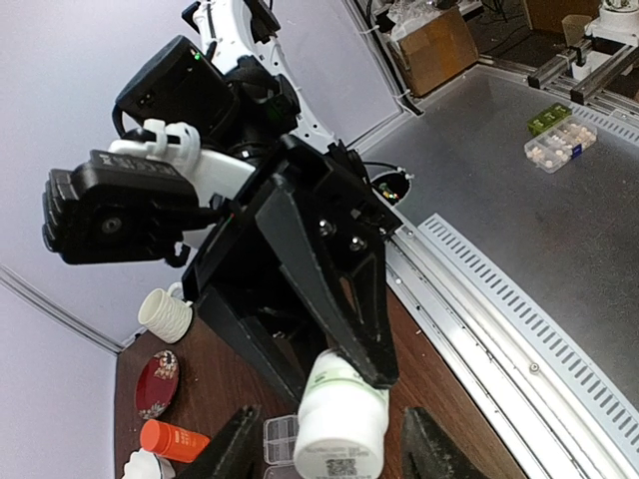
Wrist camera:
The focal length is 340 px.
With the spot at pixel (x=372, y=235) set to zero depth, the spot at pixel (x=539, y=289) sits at eight inches.
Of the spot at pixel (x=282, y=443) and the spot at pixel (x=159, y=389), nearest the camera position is the spot at pixel (x=282, y=443).
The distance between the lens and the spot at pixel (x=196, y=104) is seven inches.
